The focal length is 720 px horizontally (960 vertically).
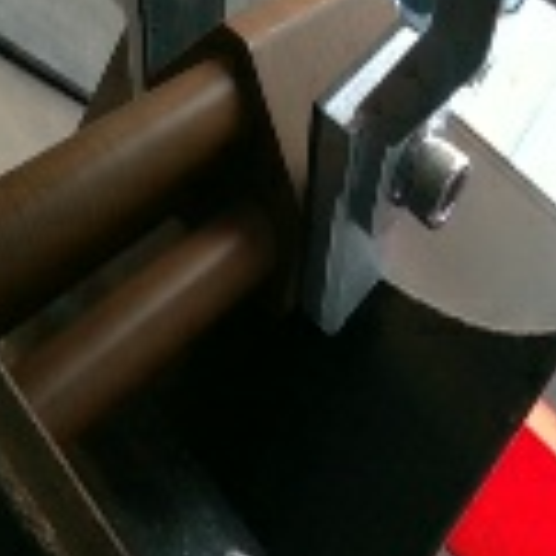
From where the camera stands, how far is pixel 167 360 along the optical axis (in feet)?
0.375

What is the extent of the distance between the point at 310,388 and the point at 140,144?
6.4 cm

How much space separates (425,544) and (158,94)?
0.084m

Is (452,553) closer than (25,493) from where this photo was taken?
No

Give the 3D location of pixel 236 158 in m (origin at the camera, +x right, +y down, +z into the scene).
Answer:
(-0.007, -0.015, 0.125)

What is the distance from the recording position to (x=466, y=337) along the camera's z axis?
0.144 meters

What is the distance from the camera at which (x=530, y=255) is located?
1.848 feet

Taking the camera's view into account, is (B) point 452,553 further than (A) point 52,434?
Yes

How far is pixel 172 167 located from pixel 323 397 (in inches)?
2.33

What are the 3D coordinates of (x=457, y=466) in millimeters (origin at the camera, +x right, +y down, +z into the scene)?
(35, 28, 143)

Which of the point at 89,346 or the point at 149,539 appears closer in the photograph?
the point at 89,346

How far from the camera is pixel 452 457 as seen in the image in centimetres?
14.3

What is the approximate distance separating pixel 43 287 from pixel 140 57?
0.054m

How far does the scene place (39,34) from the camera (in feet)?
1.260

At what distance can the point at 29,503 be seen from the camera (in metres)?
0.061

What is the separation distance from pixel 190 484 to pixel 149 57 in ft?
0.223

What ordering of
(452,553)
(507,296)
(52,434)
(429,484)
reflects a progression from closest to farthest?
(52,434), (429,484), (452,553), (507,296)

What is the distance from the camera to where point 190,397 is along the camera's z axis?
0.166 m

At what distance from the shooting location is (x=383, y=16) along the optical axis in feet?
0.443

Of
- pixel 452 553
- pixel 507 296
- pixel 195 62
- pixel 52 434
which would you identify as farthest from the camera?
pixel 507 296

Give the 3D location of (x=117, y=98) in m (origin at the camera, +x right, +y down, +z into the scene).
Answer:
(-0.041, -0.034, 0.183)

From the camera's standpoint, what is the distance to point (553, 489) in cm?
27.9

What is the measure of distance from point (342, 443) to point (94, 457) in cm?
5.2
